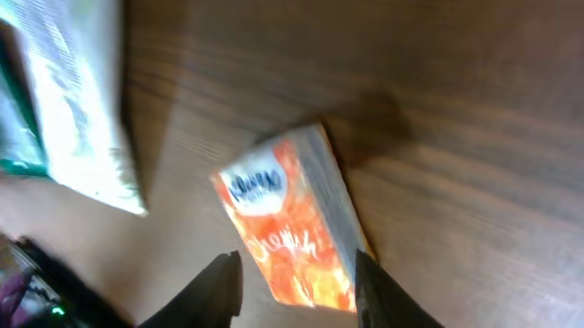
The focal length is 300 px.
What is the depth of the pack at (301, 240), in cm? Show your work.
True size ~ 8.0 cm
Edges: (263, 142), (328, 307)
Apparent size = sqrt((328 - 263)**2 + (307 - 142)**2) = 177 px
Distance = focal length * true size / apparent size = 300 * 8.0 / 177 = 13.6 cm
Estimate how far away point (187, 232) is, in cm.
21.2
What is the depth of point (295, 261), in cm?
13.1
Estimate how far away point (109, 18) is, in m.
0.143
